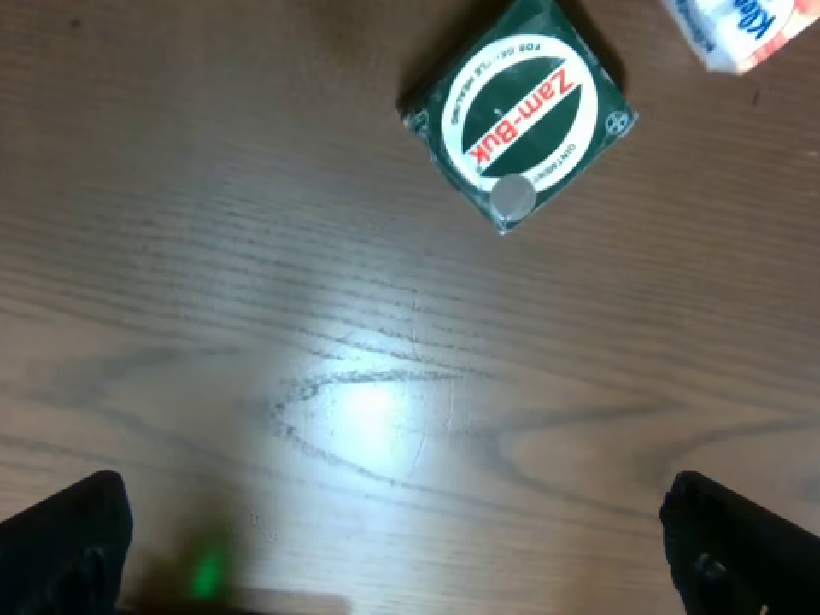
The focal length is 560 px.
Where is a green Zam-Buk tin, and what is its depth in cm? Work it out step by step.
Location: (518, 118)
Edges: (448, 176), (589, 50)
Apparent size = √((589 − 448)² + (176 − 50)²) = 189 px
True size ≈ 6.3 cm
Depth = focal length × true size / apparent size = 560 × 6.3 / 189 = 18.7 cm
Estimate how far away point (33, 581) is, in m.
0.07
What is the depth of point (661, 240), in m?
0.24
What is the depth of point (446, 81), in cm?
19.1
